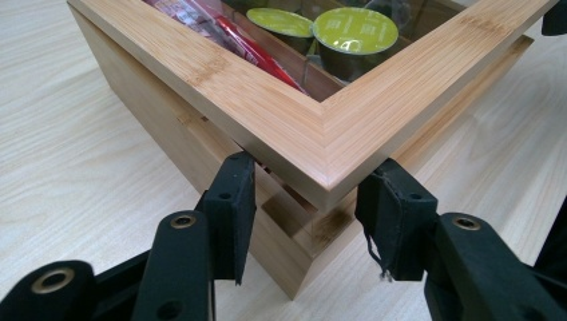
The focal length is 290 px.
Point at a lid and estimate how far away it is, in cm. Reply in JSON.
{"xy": [355, 30], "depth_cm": 18.0}
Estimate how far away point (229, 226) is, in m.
0.072
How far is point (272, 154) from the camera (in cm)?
8.3
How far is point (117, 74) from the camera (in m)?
0.196
